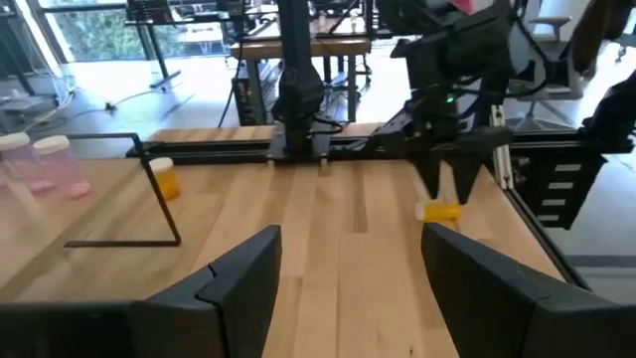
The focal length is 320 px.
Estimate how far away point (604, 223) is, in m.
1.609
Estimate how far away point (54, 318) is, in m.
0.036
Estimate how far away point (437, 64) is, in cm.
37.3
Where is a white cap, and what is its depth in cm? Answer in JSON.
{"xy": [47, 145], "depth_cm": 29.9}
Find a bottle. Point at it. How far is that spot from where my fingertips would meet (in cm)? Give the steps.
Where the fingertips would meet: at (351, 238), depth ~ 11.0 cm
Bottle: at (61, 163), depth ~ 31.2 cm
Forward = object depth - fingertip depth = 31.2 - 11.0 = 20.2 cm
Right of the fingertips ~ -26.5 cm
Down from the fingertips ~ -3.7 cm
Distance = sqrt(forward**2 + right**2 + down**2) = sqrt(20.2**2 + (-26.5)**2 + (-3.7)**2) = 33.5 cm
